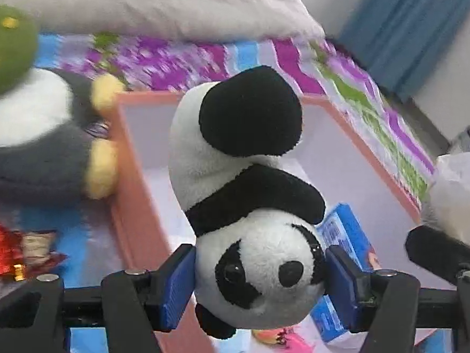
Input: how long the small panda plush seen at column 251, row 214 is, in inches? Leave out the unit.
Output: 3.4
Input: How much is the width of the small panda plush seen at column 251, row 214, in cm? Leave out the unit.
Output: 5.2
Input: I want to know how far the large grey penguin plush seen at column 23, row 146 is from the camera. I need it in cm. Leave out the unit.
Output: 32.4
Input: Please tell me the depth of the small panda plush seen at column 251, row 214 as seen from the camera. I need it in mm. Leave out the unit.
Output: 145
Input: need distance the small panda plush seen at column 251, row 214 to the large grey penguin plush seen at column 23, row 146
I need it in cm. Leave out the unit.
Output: 28.3
